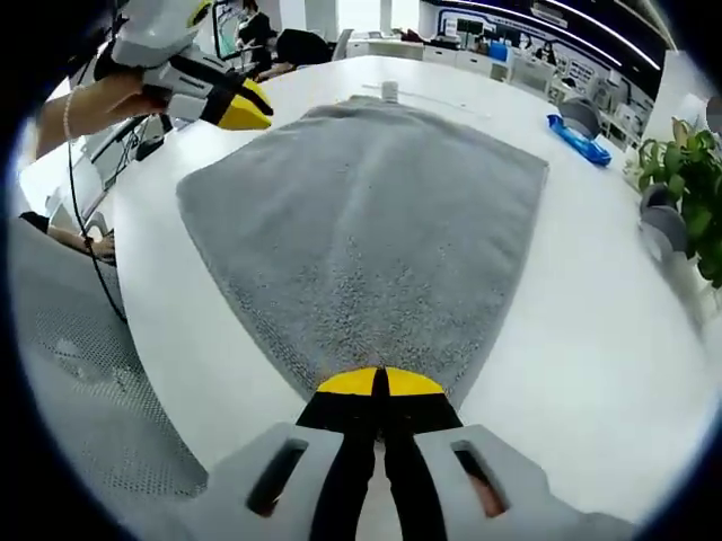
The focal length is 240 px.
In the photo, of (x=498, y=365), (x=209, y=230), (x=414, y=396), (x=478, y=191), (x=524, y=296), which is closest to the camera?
(x=414, y=396)

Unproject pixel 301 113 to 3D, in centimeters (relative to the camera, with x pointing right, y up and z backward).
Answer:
(-12.2, 25.7, -33.5)

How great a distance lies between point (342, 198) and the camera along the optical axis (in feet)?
0.657

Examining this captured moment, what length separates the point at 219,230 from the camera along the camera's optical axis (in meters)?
0.183

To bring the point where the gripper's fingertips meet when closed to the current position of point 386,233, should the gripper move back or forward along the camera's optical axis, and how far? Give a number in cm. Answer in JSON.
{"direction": "forward", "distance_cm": 5.0}

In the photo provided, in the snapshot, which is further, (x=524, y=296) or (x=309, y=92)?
(x=309, y=92)

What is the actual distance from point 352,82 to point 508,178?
0.460m

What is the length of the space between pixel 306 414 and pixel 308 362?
5.9 centimetres

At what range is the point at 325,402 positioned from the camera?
0.076 metres

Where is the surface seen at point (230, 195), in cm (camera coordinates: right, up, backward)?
(-15.0, 7.2, -21.1)

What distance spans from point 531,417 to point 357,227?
18.4cm

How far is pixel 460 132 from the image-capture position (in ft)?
0.946

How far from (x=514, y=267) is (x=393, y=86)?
1.142 ft

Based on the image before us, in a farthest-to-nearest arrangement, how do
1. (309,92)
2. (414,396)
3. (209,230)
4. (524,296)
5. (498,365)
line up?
(309,92) → (209,230) → (524,296) → (498,365) → (414,396)

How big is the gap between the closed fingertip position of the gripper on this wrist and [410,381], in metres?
0.035

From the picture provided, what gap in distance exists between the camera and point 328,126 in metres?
0.292

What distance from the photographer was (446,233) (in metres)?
0.178

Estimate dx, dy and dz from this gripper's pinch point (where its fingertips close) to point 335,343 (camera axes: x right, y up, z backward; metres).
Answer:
(-0.033, 0.010, -0.003)

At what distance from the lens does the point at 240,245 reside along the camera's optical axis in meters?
0.172

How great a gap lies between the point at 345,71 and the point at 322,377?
0.800m

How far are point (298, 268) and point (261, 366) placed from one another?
0.071 meters

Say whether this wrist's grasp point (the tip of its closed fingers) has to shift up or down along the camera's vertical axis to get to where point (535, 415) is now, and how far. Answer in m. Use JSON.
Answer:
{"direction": "down", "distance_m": 0.039}

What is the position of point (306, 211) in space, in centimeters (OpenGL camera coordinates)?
(-5.6, 4.4, -19.2)

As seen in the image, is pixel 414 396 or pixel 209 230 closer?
pixel 414 396

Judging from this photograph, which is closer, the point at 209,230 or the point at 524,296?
the point at 524,296

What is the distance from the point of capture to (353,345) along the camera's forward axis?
0.130m

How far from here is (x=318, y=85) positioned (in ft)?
1.511
